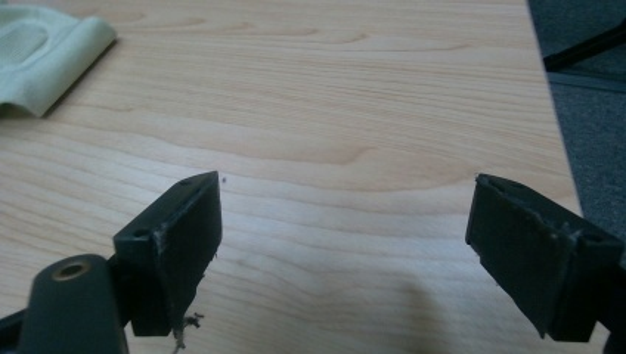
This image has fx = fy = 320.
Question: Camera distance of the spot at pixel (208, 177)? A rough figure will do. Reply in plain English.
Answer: Looking through the camera, the spot at pixel (208, 177) is about 89 millimeters away.

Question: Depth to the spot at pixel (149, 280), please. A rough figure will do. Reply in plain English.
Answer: Along the camera's viewing axis, the spot at pixel (149, 280) is 65 millimeters out.

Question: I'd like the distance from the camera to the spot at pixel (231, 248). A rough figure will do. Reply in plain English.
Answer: Measured from the camera, the spot at pixel (231, 248) is 132 millimeters away.

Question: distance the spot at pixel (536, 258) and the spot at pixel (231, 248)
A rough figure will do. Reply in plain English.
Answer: The spot at pixel (231, 248) lies at a distance from the spot at pixel (536, 258) of about 104 millimeters.

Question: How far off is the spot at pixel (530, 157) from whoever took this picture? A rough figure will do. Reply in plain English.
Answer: Seen from the camera, the spot at pixel (530, 157) lies at a depth of 152 millimeters.

